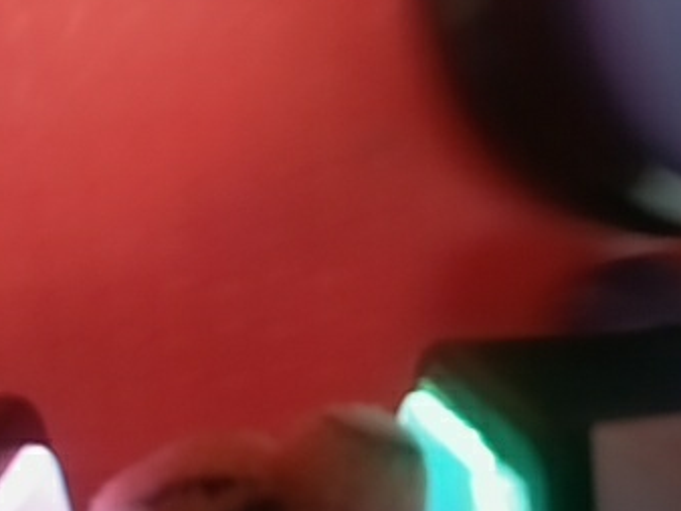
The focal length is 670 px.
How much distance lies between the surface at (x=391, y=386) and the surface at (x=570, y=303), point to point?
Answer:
3.3 cm.
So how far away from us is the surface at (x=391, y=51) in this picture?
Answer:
10.3 cm.
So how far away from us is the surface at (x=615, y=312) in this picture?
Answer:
10.9 cm.
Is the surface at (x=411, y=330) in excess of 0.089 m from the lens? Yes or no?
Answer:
Yes.
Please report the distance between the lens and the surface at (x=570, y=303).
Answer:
11.7 cm.
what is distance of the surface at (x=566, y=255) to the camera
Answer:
11.9 cm.
